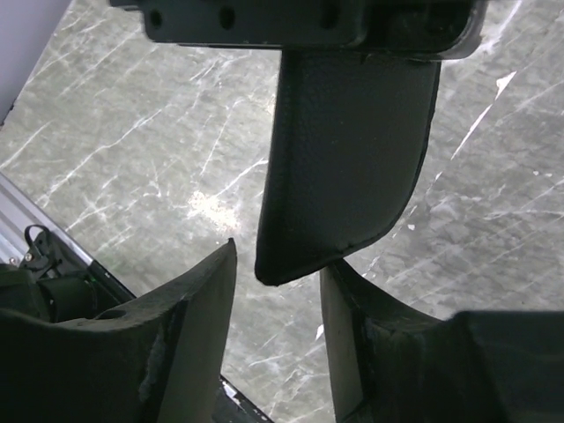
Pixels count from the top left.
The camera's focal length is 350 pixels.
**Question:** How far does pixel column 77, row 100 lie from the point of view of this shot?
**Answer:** 448 millimetres

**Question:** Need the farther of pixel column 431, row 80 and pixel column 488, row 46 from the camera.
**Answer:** pixel column 488, row 46

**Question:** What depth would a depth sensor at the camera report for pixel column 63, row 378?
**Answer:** 42 millimetres

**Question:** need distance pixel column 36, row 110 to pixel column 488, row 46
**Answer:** 552 millimetres

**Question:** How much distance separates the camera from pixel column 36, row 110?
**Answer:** 464 millimetres

